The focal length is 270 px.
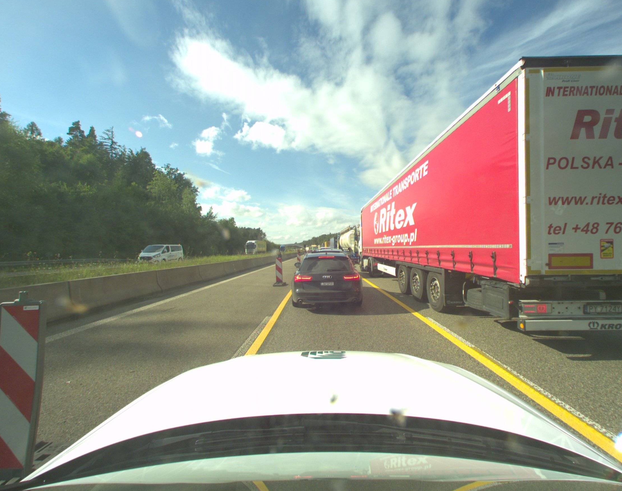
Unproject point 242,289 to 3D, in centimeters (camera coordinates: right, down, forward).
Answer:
(-265, 170, 1067)

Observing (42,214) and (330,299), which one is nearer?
(330,299)

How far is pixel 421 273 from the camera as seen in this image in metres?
7.36

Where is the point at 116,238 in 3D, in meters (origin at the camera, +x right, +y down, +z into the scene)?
(-26.97, -0.89, 39.00)

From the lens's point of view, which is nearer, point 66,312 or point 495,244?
point 495,244

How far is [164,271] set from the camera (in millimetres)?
10991

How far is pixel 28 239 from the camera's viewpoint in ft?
84.0

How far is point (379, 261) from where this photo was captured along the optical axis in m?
14.0

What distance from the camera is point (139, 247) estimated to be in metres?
43.6

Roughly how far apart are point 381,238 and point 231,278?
832 cm

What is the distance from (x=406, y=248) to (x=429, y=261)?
1706 millimetres

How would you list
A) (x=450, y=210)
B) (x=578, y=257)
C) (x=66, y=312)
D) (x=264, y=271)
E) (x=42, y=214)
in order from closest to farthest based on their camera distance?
(x=578, y=257) < (x=450, y=210) < (x=66, y=312) < (x=264, y=271) < (x=42, y=214)

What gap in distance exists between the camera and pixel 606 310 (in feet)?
11.7

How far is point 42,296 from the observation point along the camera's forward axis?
6260 mm

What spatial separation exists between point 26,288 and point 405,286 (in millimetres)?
9483

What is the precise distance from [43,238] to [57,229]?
4.00 metres

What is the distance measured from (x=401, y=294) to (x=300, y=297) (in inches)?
163

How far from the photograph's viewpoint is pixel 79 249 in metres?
32.4

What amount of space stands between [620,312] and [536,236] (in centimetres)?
174

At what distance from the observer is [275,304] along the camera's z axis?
7649mm

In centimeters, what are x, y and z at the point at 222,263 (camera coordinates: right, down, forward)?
(-548, 110, 1728)

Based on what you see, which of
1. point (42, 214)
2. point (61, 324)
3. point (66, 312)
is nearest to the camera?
point (61, 324)

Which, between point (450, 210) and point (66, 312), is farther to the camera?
point (66, 312)
